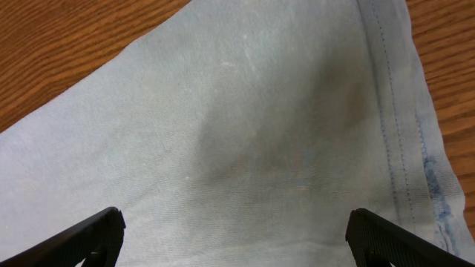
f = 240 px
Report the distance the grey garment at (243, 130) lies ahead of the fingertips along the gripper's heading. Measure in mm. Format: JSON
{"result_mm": 63}
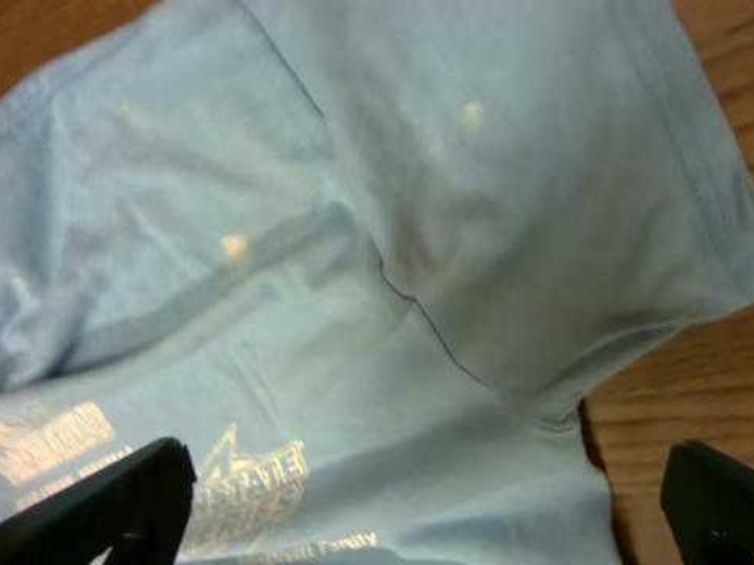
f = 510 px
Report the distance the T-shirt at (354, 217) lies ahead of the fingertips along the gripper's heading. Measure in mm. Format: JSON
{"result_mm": 111}
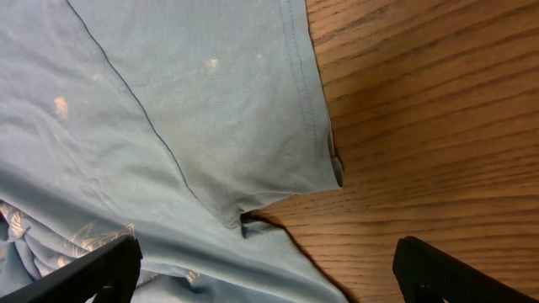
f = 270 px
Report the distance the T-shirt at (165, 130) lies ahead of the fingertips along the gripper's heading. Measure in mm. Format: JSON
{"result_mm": 122}
